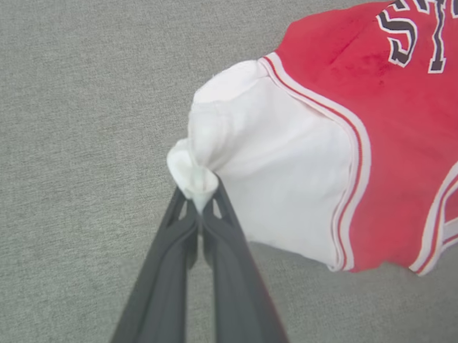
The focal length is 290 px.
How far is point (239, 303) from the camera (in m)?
0.061
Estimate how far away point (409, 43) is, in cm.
20.8
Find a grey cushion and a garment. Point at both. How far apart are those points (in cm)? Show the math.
Grey cushion: pixel (24, 66), depth ≈ 23.2 cm
Garment: pixel (442, 72), depth ≈ 21.4 cm
Offset across the image ≈ 33.2 cm
Depth offset = 23.2 - 21.4 = 1.8 cm
Total distance = √(offset across the image² + depth offset²) = √(33.2² + 1.8²) = 33.2 cm
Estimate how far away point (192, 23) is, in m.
0.254
